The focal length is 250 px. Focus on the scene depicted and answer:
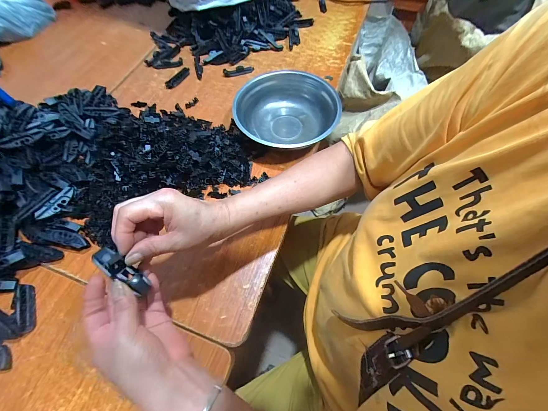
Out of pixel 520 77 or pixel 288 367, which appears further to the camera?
pixel 288 367

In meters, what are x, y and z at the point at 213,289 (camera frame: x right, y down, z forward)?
(-0.093, 0.128, 0.381)

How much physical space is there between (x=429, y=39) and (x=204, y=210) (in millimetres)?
1188

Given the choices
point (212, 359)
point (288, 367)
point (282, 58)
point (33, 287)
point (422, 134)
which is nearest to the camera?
point (422, 134)

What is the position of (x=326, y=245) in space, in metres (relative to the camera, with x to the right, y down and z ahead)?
(0.099, 0.075, 0.471)

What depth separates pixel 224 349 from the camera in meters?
0.343

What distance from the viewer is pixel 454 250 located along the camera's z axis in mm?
196

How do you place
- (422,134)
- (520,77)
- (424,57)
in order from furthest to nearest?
(424,57)
(422,134)
(520,77)

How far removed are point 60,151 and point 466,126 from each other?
25.68 inches

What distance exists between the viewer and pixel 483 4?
0.941 metres

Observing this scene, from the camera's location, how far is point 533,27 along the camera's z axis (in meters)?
0.175

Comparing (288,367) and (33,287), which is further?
(288,367)

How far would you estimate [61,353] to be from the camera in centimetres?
34.6

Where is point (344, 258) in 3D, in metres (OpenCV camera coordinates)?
(0.097, 0.073, 0.343)

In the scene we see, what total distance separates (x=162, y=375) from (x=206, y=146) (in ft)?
1.177

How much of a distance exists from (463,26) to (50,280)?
4.203ft

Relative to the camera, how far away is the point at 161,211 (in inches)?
10.44

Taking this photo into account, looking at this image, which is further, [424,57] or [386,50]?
[424,57]

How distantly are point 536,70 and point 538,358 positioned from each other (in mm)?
180

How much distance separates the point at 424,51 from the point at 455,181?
1.109 metres

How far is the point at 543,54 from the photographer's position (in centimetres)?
16.5

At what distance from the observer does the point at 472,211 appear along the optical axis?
0.642 feet

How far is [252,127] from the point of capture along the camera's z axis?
51.8 centimetres
